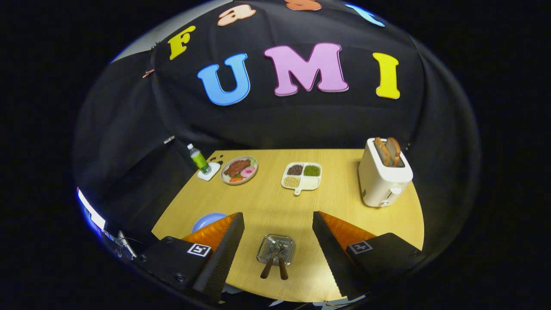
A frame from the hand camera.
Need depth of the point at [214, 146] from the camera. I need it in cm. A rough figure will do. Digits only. 100
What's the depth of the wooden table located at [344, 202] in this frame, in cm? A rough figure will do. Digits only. 41
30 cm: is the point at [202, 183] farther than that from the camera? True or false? true
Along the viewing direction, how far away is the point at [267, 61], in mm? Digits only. 483
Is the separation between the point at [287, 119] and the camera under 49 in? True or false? true
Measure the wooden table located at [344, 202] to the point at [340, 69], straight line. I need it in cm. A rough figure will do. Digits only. 61
